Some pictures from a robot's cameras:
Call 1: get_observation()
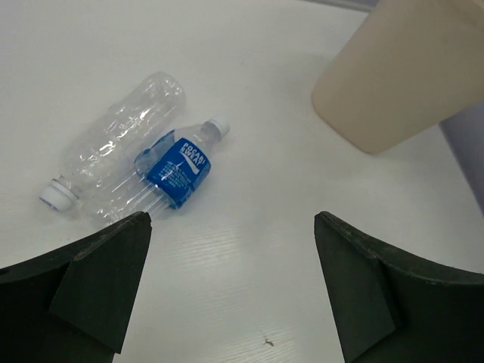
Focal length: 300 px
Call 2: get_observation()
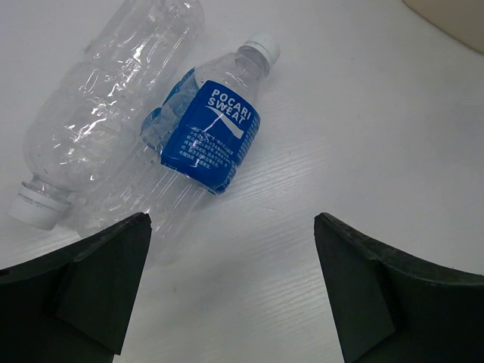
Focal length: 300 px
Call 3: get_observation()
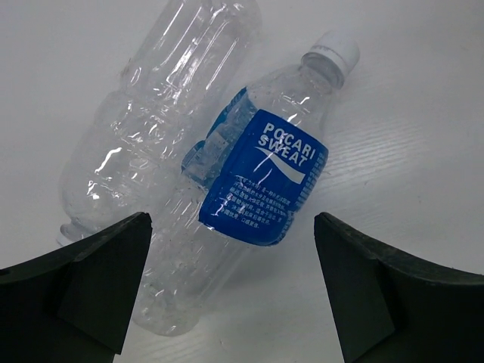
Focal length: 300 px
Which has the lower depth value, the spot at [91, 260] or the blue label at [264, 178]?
The spot at [91, 260].

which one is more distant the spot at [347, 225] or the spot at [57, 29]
The spot at [57, 29].

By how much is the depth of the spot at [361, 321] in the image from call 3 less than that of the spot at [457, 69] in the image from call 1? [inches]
10.2 inches.

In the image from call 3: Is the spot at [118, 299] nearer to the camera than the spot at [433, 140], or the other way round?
The spot at [118, 299].

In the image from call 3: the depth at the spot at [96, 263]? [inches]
Approximately 3.8 inches.

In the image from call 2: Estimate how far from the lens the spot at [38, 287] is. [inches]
Approximately 2.7 inches.

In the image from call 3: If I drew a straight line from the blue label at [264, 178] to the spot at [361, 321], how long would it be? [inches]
Approximately 3.1 inches.

